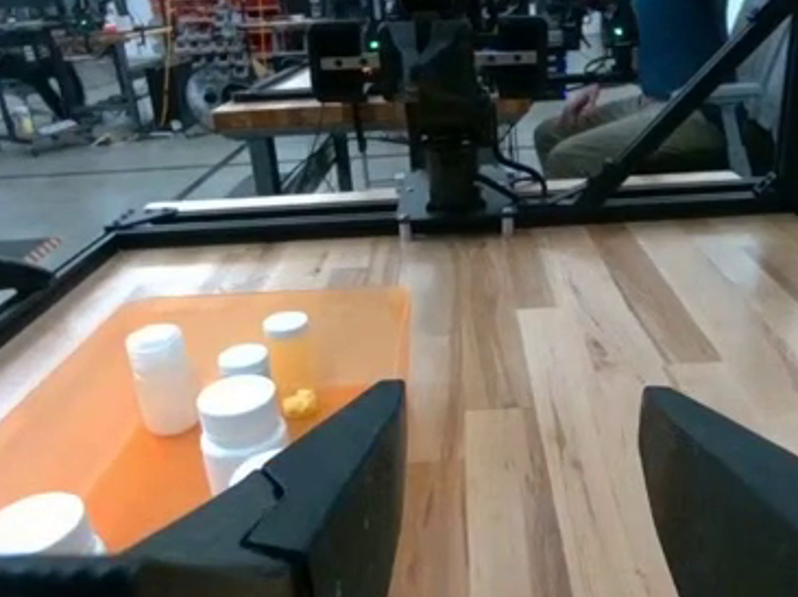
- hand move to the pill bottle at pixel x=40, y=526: Left 166 millimetres, down 107 millimetres, forward 113 millimetres.
